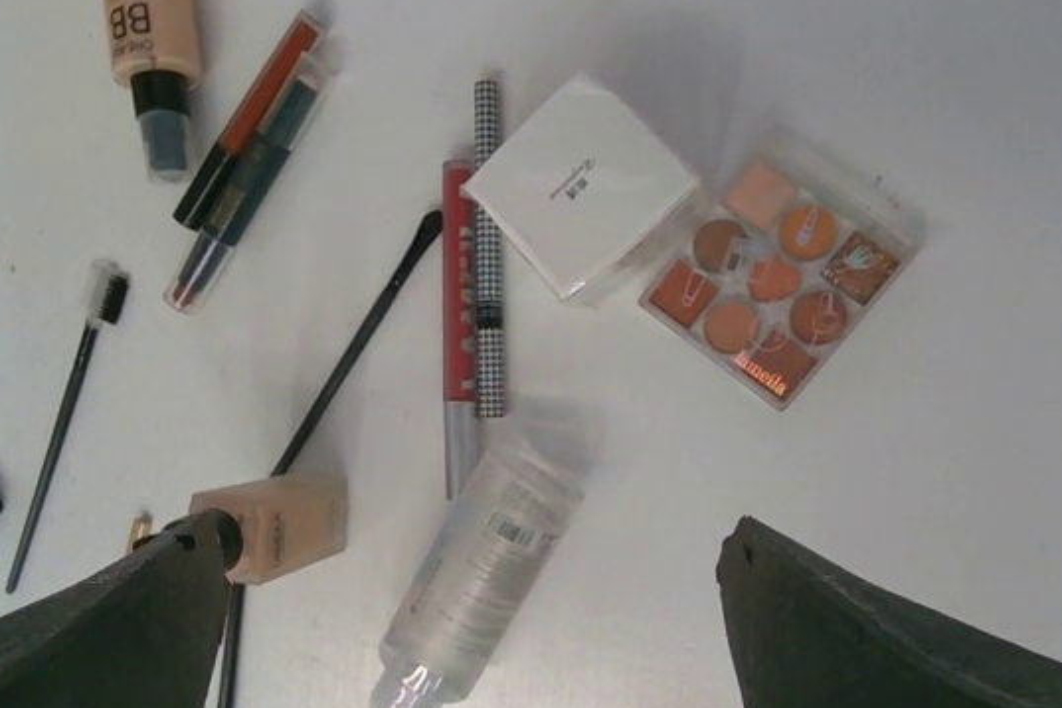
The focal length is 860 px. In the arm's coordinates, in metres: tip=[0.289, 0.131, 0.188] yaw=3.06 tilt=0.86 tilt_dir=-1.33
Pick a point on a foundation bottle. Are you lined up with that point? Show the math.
Foundation bottle: pixel (285, 511)
Where the gripper would land if it went straight down: (642, 439)
Gap right in the image: about -0.123 m
Gap up in the image: about -0.026 m
Image right, in the arm's axes = (cos(yaw), sin(yaw)) = (cos(3.06), sin(3.06)) = (-0.997, 0.082)
Image up, in the arm's axes = (-sin(yaw), cos(yaw)) = (-0.082, -0.997)
Move = gap right * image right + gap up * image up = -0.123 * (-0.997, 0.082) + (-0.026) * (-0.082, -0.997) = (0.125, 0.016) m
Goal = tip + move = (0.289, 0.131) + (0.125, 0.016) = (0.414, 0.147) m
Distance to move = sqrt(0.125^2 + 0.016^2) = 0.126 m
Lined up (within 0.02 m)? 0.126 >= 0.02, so no
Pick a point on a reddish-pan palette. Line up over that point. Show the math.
Reddish-pan palette: pixel (792, 260)
Where the gripper would land if it went straight down: (642, 439)
Gap right in the image: about 0.051 m
Gap up in the image: about 0.064 m
Image right, in the arm's axes = (cos(yaw), sin(yaw)) = (cos(3.06), sin(3.06)) = (-0.997, 0.082)
Image up, in the arm's axes = (-sin(yaw), cos(yaw)) = (-0.082, -0.997)
Move = gap right * image right + gap up * image up = 0.051 * (-0.997, 0.082) + 0.064 * (-0.082, -0.997) = (-0.056, -0.060) m
Goal = tip + move = (0.289, 0.131) + (-0.056, -0.060) = (0.233, 0.071) m
Distance to move = sqrt((-0.056)^2 + (-0.060)^2) = 0.082 m
Lined up before moving (within 0.02 m)? 0.082 >= 0.02, so no
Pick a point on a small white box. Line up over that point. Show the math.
Small white box: pixel (582, 186)
Where the gripper would land if it went straight down: (642, 439)
Gap right in the image: about -0.013 m
Gap up in the image: about 0.085 m
Image right, in the arm's axes = (cos(yaw), sin(yaw)) = (cos(3.06), sin(3.06)) = (-0.997, 0.082)
Image up, in the arm's axes = (-sin(yaw), cos(yaw)) = (-0.082, -0.997)
Move = gap right * image right + gap up * image up = -0.013 * (-0.997, 0.082) + 0.085 * (-0.082, -0.997) = (0.006, -0.086) m
Goal = tip + move = (0.289, 0.131) + (0.006, -0.086) = (0.295, 0.045) m
Distance to move = sqrt(0.006^2 + (-0.086)^2) = 0.086 m
Lined up before moving (within 0.02 m)? 0.086 >= 0.02, so no
